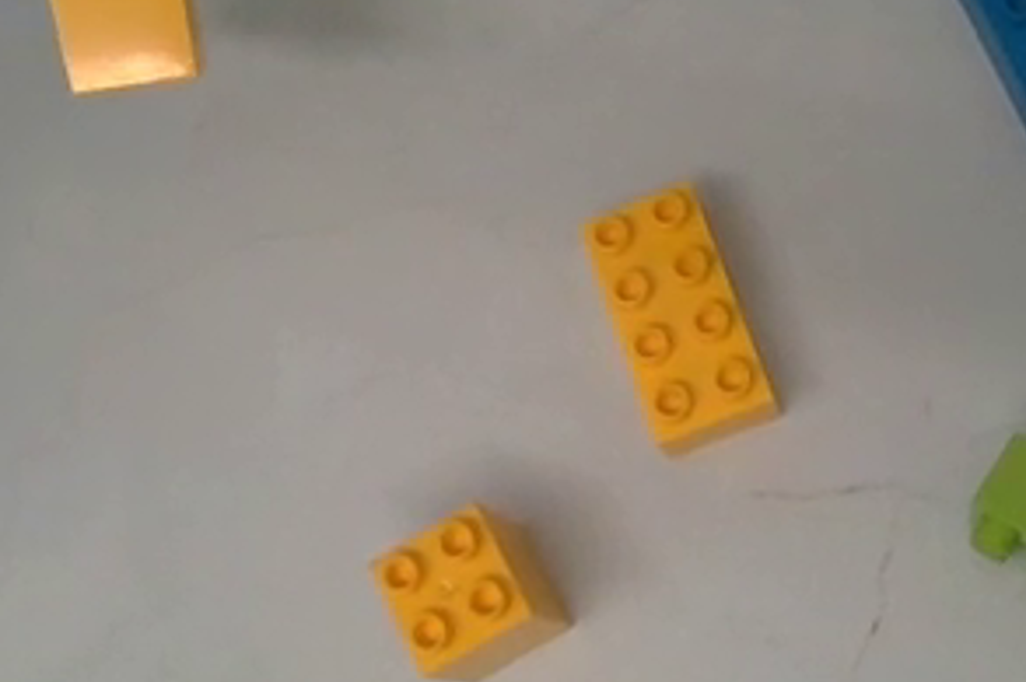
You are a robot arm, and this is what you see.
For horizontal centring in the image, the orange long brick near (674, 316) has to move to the left.
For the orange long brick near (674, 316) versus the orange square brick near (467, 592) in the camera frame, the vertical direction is up.
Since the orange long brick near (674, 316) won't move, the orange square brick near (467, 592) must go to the right in the image to meet it.
